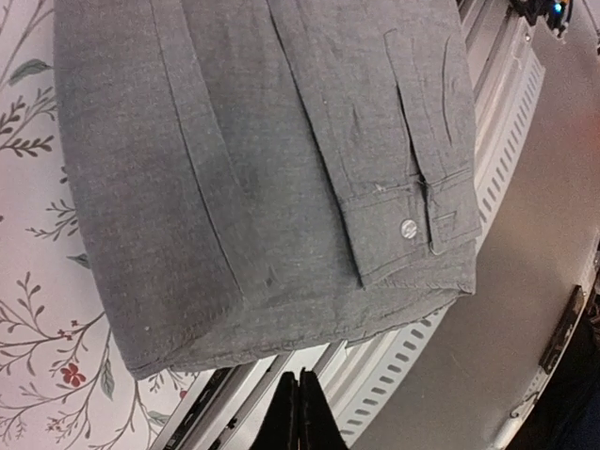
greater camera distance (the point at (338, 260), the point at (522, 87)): The point at (522, 87)
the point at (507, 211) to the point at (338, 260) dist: 184 mm
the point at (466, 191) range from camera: 208 mm
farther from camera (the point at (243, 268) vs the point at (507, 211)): The point at (507, 211)
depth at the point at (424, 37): 183 mm
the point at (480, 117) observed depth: 223 mm
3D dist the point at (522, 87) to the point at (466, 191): 153 mm
